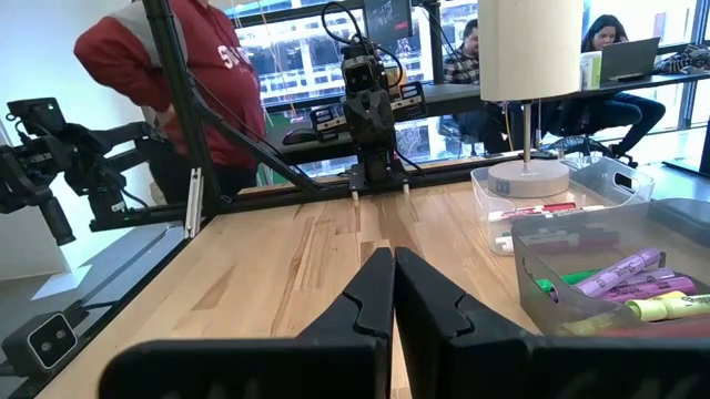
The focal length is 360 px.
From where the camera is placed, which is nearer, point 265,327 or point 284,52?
point 265,327

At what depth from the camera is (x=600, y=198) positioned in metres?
0.536

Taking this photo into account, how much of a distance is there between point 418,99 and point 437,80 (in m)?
1.043

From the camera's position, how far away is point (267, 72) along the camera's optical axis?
3.693m

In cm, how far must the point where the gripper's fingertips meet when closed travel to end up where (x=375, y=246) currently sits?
43.4

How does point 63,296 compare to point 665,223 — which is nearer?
point 665,223

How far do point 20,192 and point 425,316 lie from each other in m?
0.741

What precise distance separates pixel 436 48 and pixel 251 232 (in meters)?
1.182

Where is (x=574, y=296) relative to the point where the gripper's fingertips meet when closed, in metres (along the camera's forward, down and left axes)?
(0.149, 0.051, -0.143)

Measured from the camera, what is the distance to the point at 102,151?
696mm

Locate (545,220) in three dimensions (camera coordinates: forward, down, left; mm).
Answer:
(357, 19, -183)

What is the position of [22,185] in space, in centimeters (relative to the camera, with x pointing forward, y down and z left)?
(56.1, -2.4, 53.7)

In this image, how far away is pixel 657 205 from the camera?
36.1cm

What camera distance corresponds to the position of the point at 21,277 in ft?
9.069

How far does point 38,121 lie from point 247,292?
54.2cm

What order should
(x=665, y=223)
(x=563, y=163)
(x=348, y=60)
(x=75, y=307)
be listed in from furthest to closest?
(x=563, y=163) → (x=348, y=60) → (x=75, y=307) → (x=665, y=223)

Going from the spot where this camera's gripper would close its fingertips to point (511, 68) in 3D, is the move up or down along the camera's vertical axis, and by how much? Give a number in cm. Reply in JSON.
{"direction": "up", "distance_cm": 22.7}

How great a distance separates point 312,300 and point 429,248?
182mm

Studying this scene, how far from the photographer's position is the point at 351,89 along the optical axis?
0.578 metres

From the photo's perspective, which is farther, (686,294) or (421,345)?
(686,294)

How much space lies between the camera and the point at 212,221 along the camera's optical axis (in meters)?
0.750

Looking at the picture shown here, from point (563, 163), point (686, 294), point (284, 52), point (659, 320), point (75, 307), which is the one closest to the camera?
point (659, 320)

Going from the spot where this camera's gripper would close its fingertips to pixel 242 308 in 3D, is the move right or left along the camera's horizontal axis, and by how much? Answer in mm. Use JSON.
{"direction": "left", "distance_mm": 156}

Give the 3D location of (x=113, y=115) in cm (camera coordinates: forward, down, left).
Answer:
(312.2, -74.5, 218.3)

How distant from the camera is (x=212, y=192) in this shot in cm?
75.6

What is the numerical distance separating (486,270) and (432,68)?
127.4cm

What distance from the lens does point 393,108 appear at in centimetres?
58.4
